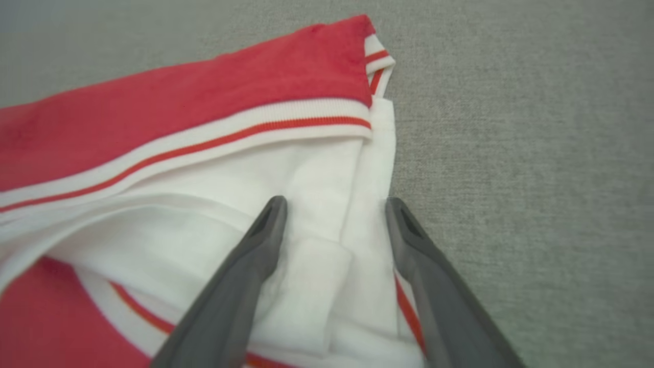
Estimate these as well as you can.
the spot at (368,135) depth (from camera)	11 cm
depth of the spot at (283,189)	11 cm
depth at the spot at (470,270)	8 cm
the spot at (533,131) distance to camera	10 cm
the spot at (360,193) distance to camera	10 cm
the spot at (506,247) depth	8 cm
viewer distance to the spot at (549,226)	9 cm
